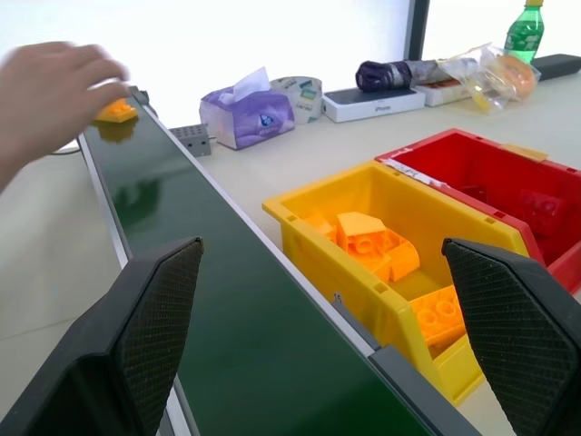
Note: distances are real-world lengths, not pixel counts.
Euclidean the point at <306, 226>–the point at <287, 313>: 8 cm
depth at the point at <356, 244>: 27 cm
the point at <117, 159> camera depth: 37 cm
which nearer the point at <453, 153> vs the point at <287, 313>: the point at <287, 313>
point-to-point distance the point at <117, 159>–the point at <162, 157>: 5 cm
